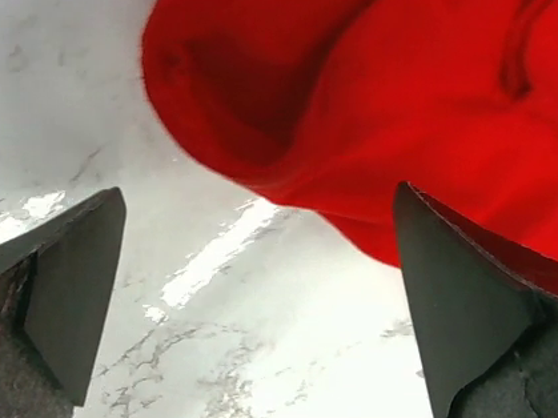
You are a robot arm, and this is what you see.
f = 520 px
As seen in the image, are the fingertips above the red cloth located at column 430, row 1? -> No.
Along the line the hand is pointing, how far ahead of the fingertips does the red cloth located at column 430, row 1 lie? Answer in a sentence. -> Counting only the direction the gripper points, the red cloth is ahead of the jaw tips by 5.5 centimeters.
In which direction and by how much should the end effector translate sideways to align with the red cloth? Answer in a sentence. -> The side-to-side move that centers the gripper on the red cloth is 5.5 centimeters to the right.
